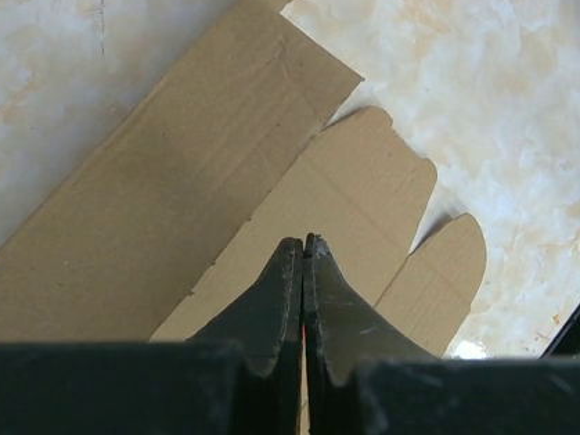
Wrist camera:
Q: What's the distance from my viewpoint to the spot at (350, 18) (mm)?
A: The depth is 285mm.
Q: Give an estimate of the distance between the spot at (132, 190) and the spot at (277, 280). Use mm.
A: About 72mm.
Q: How far away from the viewer does the spot at (38, 79) sit (mm)?
A: Roughly 235mm from the viewpoint.
Q: From where this photo was taken, how far away is the spot at (277, 280) (mm)?
A: It's about 110mm away.
Q: what is distance between the spot at (26, 155) and the spot at (10, 82)
Use mm.
A: Around 32mm.
Q: Give me the depth of the spot at (121, 311). Use mm.
A: That's 158mm.
